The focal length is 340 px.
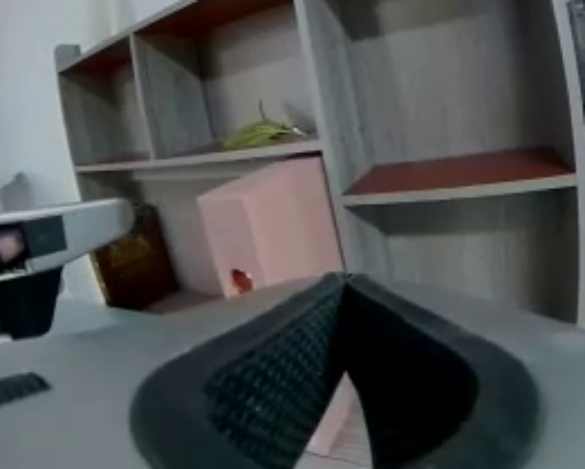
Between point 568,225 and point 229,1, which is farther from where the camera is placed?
point 229,1

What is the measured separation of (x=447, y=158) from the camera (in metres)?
0.408

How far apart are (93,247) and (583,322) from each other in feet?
1.423

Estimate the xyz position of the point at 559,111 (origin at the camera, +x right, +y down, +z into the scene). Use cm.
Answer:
(26.0, -10.3, 25.2)

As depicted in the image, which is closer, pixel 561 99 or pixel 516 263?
pixel 561 99

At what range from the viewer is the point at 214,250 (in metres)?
0.325

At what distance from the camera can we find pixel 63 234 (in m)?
0.174

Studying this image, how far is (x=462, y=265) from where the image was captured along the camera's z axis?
1.546 ft

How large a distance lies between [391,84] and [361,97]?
4.5 centimetres

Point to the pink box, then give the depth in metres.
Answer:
(265, 227), 0.303 metres

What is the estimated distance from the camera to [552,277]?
401 millimetres

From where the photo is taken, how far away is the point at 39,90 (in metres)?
1.005

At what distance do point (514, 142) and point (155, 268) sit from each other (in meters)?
0.770

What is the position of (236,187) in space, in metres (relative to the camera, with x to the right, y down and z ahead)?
(-0.052, -0.042, 0.316)

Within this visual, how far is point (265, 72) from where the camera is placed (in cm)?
49.9

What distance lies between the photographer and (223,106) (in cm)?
57.1

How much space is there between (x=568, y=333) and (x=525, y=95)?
1.262 ft

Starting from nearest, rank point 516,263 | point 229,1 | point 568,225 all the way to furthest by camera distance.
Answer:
1. point 568,225
2. point 229,1
3. point 516,263
